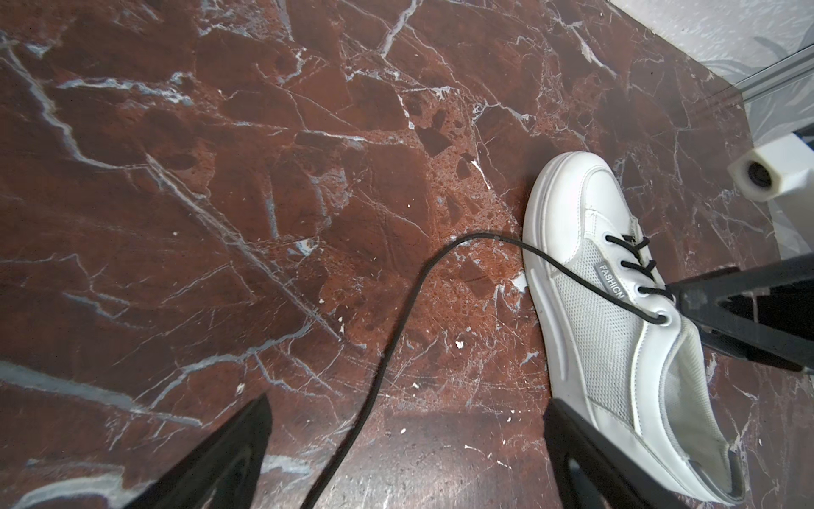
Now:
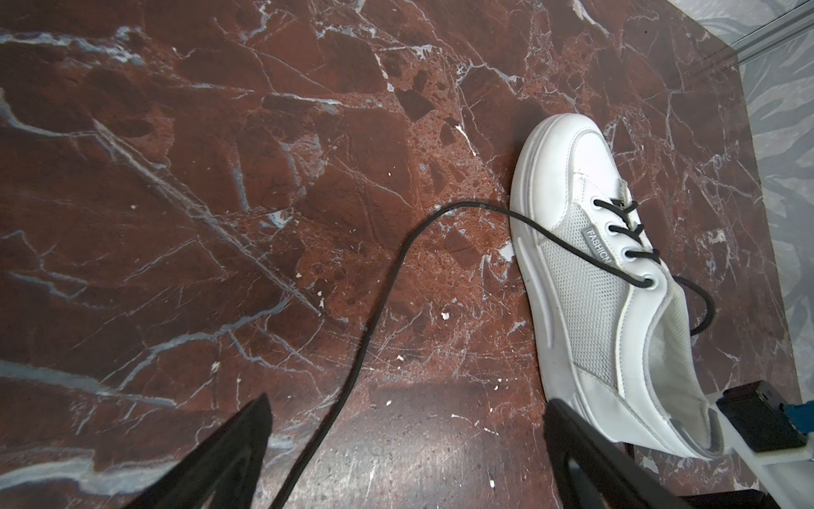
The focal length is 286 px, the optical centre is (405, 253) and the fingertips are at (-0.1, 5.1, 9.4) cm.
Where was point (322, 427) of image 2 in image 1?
[338, 452]
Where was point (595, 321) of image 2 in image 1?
[609, 355]
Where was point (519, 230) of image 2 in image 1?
[532, 261]
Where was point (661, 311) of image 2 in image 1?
[675, 348]
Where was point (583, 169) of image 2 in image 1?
[594, 205]
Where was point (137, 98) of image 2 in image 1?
[184, 135]
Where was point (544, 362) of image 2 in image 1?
[557, 394]
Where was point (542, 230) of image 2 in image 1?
[556, 263]
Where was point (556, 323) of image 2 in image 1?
[569, 356]
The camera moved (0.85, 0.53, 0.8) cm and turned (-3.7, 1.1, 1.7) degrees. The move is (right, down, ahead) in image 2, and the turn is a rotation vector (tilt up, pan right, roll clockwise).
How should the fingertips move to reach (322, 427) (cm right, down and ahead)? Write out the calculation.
Same point in image 1: (338, 452)
Lens distortion: small
Without the rotation = (338, 452) rotated by (3.7, -1.1, -1.7) degrees = (341, 428)
Disparity in x = 341 - 322 = 19 px
Pixels from centre = 341 - 405 = -64 px
Depth = (focal length * move right - pixels from centre * move ahead) / disparity = (286 * 0.85 - (-64) * 0.8) / 19 = (243.1 - (-51.2)) / 19 = 294.3 / 19 = 15.5 cm
Right of the camera ~ -4.5 cm
Down from the camera ~ 8.8 cm
Offset = (right, down, depth) - fingertips = (-4.5, 8.8, 15.5) - (-0.1, 5.1, 9.4) = (-4.4, 3.7, 6.1) cm
Between the fingers? no
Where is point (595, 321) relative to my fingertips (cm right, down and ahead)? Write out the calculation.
Same point in image 1: (609, 355)
Lens distortion: small
Without the rotation = (609, 355) rotated by (3.7, -1.1, -1.7) degrees = (599, 328)
Disparity in y = 328 - 321 = 7 px, too small to triangulate
Depth by eye ~ 19.3 cm
Right of the camera ~ 12.8 cm
Down from the camera ~ 4.3 cm
Offset = (right, down, depth) - fingertips = (12.8, 4.3, 19.3) - (-0.1, 5.1, 9.4) = (12.9, -0.8, 9.9) cm
Between the fingers? no
